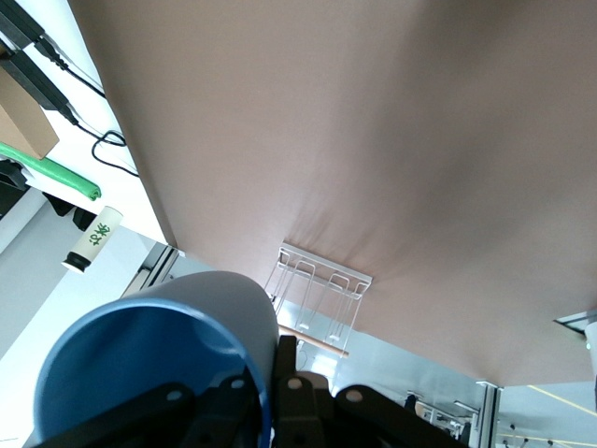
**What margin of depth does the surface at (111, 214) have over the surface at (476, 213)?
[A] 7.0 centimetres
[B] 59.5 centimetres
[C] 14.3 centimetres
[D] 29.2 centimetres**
[B]

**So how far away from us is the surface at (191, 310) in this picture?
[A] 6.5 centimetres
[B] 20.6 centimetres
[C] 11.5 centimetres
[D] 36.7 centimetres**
[C]

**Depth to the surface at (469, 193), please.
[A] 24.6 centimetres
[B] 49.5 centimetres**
[B]

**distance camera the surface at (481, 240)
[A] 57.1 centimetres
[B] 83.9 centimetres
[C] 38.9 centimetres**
[A]

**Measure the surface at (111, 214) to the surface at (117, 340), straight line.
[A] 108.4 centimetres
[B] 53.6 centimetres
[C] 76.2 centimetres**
[A]

